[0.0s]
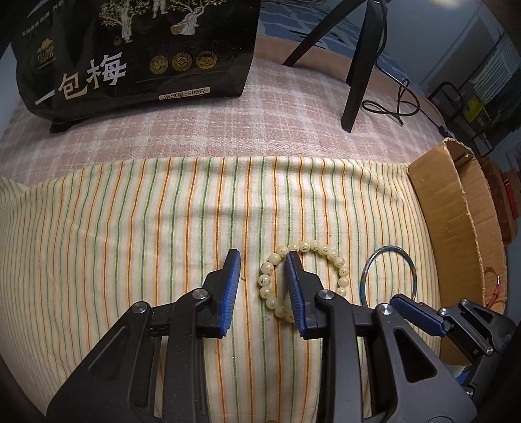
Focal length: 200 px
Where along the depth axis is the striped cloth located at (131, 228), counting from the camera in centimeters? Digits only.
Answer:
10.8
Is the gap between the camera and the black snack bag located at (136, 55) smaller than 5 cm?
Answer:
No
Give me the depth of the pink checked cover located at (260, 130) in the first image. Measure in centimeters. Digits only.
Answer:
15.9
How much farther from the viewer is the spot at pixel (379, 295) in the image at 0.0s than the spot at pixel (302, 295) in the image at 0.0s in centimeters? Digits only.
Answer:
4.4
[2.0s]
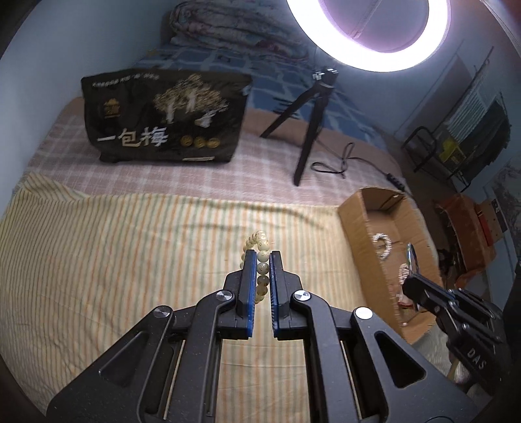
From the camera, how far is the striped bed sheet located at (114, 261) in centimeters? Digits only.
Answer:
18.2
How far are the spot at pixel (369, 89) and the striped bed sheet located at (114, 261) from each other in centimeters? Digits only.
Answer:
196.7
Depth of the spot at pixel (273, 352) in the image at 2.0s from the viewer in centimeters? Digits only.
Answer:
18.4
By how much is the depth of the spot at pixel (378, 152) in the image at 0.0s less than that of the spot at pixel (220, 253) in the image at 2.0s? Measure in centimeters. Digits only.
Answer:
4.9
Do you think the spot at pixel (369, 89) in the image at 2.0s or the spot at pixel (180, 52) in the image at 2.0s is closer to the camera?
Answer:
spot at pixel (180, 52) in the image at 2.0s
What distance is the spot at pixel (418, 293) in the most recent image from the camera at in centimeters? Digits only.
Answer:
10.9
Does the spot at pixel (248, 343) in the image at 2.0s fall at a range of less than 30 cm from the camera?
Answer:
Yes
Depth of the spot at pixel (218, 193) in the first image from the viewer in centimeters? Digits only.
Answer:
12.9
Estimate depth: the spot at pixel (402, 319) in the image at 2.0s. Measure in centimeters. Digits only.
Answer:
24.4
